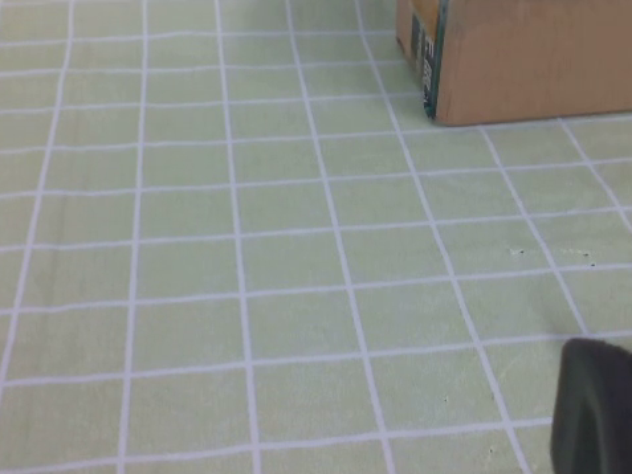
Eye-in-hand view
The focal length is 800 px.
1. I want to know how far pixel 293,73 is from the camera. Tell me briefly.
Pixel 293,73 lies at roughly 20.1 inches from the camera.
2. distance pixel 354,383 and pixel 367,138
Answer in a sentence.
Pixel 367,138 lies at a distance from pixel 354,383 of about 6.9 inches.
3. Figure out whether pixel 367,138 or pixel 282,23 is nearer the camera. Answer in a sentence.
In this photo, of pixel 282,23 and pixel 367,138, the one closer to the camera is pixel 367,138.
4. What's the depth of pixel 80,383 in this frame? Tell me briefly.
The depth of pixel 80,383 is 12.8 inches.
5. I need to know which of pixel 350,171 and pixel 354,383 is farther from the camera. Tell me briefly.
For pixel 350,171 versus pixel 354,383, the deeper object is pixel 350,171.
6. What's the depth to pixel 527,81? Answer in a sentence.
The distance from the camera to pixel 527,81 comes out to 18.1 inches.
